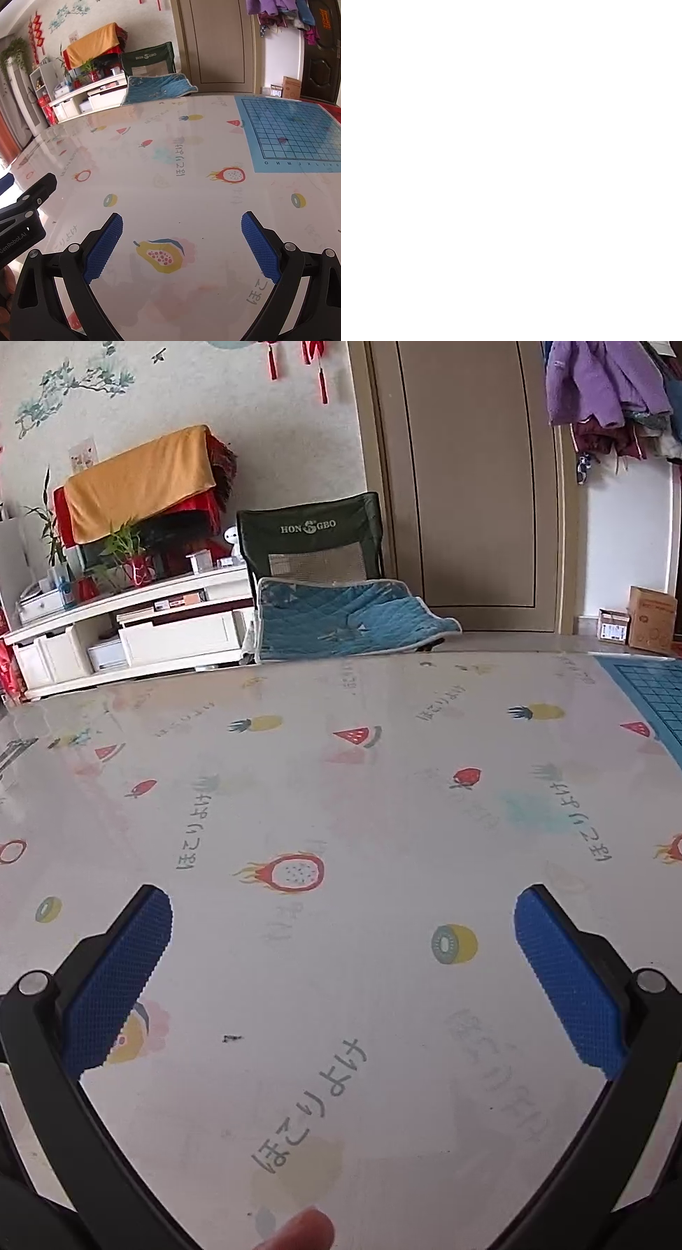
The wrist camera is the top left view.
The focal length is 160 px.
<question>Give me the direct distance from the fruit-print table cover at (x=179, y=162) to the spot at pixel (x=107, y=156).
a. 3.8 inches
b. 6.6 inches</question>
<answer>b.</answer>
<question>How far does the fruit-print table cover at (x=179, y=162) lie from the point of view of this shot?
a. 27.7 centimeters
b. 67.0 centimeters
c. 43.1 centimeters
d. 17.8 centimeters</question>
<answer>a.</answer>
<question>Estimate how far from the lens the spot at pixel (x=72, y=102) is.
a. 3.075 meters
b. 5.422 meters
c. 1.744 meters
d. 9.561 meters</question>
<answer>c.</answer>
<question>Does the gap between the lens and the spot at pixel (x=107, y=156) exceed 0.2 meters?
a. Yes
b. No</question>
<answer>a.</answer>
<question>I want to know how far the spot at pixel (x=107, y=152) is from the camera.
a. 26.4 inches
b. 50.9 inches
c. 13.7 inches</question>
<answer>c.</answer>
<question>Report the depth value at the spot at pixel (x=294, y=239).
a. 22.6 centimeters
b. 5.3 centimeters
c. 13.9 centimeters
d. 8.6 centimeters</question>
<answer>c.</answer>
